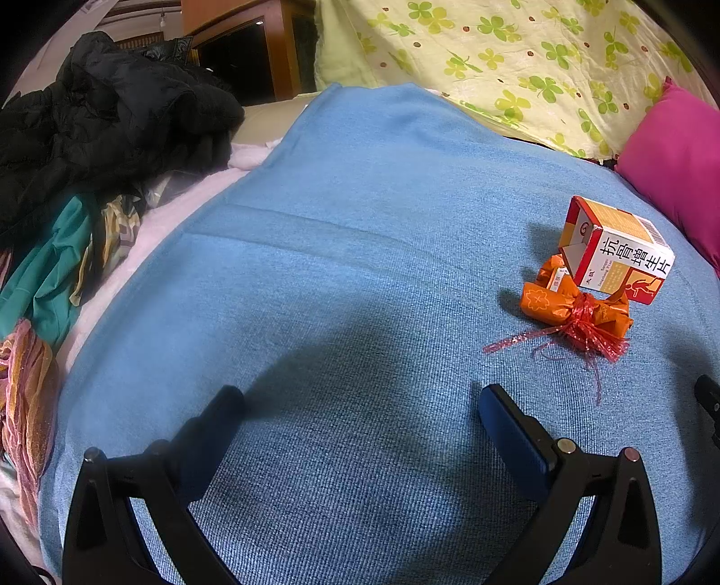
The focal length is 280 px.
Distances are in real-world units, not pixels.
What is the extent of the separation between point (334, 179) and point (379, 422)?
0.799 ft

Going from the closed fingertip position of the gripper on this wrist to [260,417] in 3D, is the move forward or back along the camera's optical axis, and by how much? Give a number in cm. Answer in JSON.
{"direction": "back", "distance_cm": 2.1}

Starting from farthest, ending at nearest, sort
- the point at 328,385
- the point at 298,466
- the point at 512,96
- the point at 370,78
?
the point at 370,78, the point at 512,96, the point at 328,385, the point at 298,466

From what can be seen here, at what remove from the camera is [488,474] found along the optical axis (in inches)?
3.35

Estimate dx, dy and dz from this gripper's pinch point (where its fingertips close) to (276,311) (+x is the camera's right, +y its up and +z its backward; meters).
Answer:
(-0.047, 0.033, -0.019)

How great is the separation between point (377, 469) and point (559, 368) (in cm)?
10.1

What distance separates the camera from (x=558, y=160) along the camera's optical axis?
13.38 inches

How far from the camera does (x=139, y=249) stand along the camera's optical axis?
0.812 ft

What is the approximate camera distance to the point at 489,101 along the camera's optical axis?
0.480 m

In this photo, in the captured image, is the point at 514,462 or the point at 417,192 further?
the point at 417,192

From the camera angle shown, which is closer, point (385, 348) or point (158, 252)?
point (385, 348)

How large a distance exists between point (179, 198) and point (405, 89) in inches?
16.96

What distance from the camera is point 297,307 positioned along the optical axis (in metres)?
0.150

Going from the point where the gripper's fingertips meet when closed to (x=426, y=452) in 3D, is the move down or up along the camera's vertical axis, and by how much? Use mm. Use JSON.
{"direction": "down", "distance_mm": 21}

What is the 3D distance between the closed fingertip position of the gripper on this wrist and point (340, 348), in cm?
1.8

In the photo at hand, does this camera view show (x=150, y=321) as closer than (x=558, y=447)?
No

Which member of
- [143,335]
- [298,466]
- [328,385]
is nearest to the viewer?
[298,466]

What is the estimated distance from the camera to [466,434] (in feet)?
0.321

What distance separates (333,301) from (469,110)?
1.853ft

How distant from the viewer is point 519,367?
0.115m

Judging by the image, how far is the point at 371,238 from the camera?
18.8 centimetres

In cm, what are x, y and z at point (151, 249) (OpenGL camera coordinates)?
(-23.4, 6.7, -24.1)

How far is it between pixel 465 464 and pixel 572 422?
5.8 centimetres

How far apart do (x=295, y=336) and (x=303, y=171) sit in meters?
0.234

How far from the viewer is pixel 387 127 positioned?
0.363 metres

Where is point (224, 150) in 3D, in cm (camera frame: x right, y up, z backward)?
(-25.0, 29.1, -40.5)

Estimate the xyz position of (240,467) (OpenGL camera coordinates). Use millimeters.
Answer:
(-50, -67, -95)
